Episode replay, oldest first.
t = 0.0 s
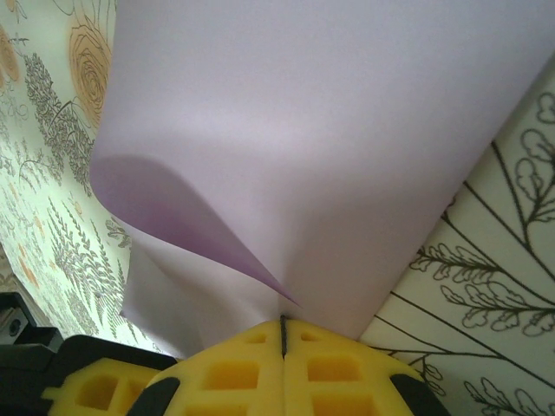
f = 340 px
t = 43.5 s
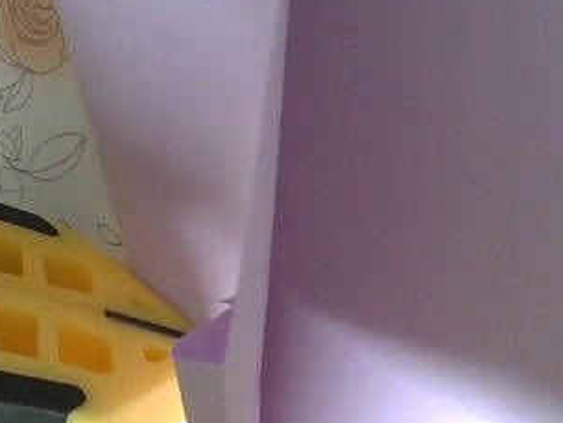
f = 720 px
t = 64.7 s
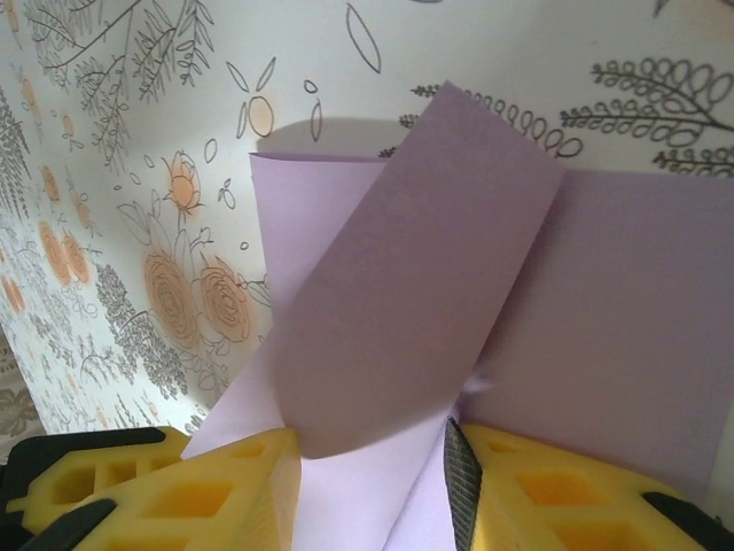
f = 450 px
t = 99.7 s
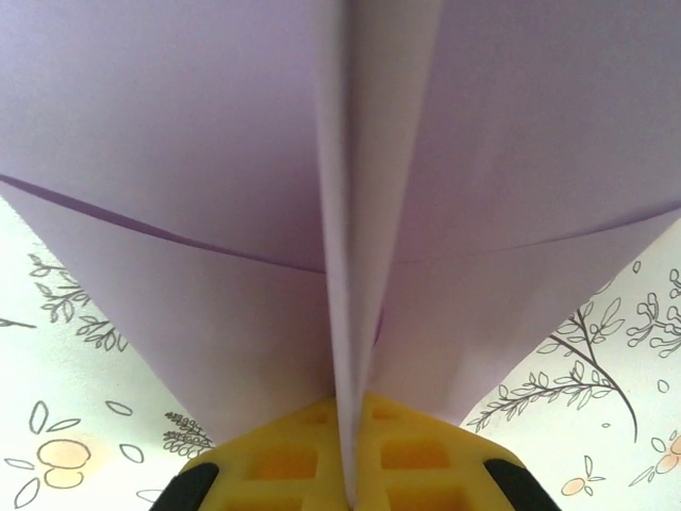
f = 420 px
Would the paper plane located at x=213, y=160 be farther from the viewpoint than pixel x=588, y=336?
No
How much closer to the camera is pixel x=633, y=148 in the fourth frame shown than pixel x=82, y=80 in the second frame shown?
2.2 inches
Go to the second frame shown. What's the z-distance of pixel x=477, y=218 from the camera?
4.1 inches
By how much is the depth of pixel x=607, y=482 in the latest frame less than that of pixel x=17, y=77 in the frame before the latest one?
2.9 inches
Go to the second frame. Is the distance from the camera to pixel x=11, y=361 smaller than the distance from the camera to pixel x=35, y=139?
Yes
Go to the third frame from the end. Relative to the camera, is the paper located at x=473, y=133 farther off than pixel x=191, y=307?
No
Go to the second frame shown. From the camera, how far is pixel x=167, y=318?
5.4 inches
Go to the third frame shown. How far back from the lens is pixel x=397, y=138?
3.2 inches
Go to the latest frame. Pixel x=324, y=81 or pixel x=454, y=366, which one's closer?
Pixel x=324, y=81
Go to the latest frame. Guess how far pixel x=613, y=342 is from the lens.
4.2 inches
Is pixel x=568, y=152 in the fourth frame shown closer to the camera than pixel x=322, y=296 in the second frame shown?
Yes
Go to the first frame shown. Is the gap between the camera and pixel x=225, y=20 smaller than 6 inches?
Yes
